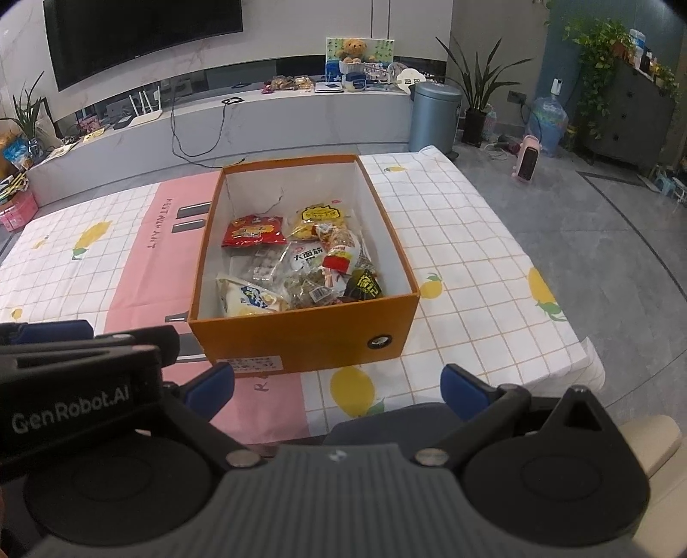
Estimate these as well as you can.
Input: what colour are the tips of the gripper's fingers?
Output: they're dark blue.
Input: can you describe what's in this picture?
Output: a black gripper with blue tips is in front of an open box of snack packets on a covered table, with a tv, plants and a grey floor in the room behind.
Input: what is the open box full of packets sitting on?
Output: a table with a patterned tablecloth
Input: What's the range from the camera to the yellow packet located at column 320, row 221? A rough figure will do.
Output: Roughly 451 mm.
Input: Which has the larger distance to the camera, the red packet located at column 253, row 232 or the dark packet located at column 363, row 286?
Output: The red packet.
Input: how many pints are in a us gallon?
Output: 8 pints
